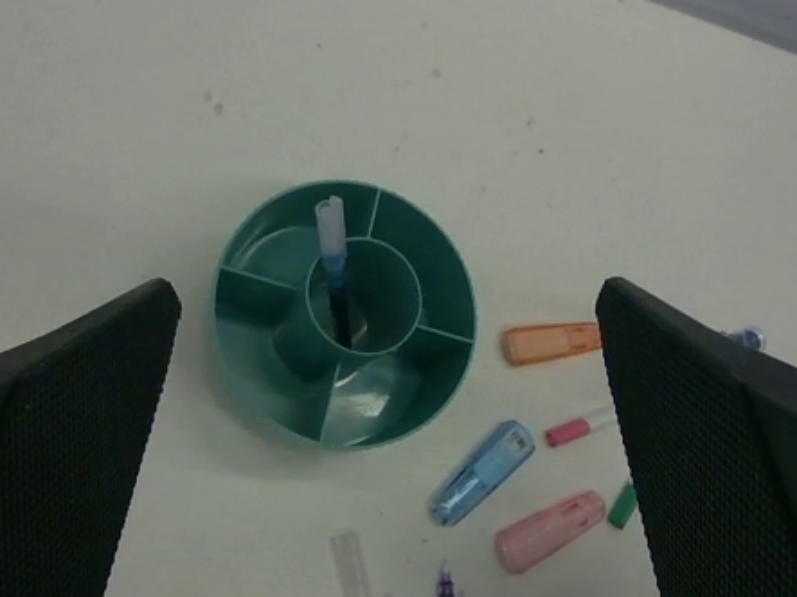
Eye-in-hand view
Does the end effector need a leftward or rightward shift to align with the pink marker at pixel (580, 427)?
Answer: right
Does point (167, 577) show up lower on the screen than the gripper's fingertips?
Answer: yes
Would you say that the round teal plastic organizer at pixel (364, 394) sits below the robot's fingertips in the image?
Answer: yes
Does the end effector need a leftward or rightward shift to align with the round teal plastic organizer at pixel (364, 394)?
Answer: left
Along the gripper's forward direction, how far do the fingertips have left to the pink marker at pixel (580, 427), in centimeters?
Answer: 13.6 cm
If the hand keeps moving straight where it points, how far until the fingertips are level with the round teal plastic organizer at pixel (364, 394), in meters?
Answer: 0.128 m
